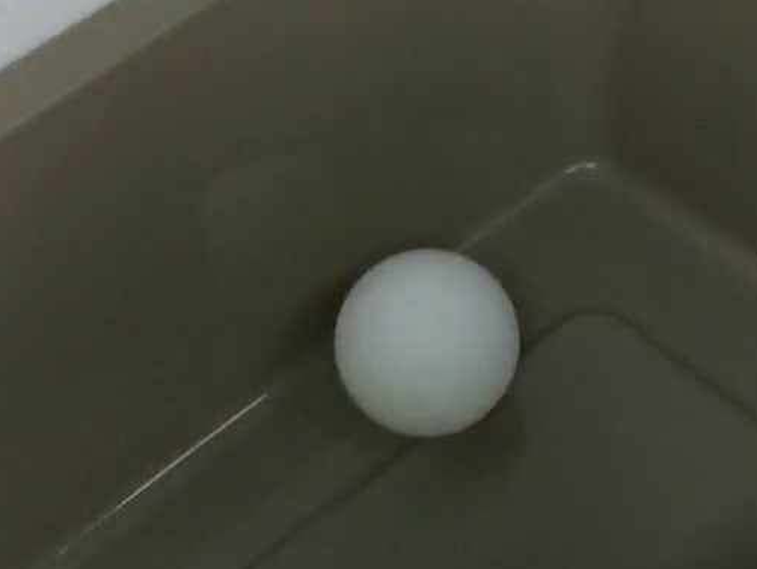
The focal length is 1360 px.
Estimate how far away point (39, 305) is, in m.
0.251
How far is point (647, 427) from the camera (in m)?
0.308
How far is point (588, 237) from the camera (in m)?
0.341
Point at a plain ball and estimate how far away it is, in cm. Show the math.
Pixel: (424, 328)
Endpoints: (427, 249), (427, 436)
Size in the image = 436 - 249 = 187 px
Physical size ≈ 4.2 cm
Depth = focal length · physical size / size in the image = 1360 · 4.2 / 187 = 30.5 cm
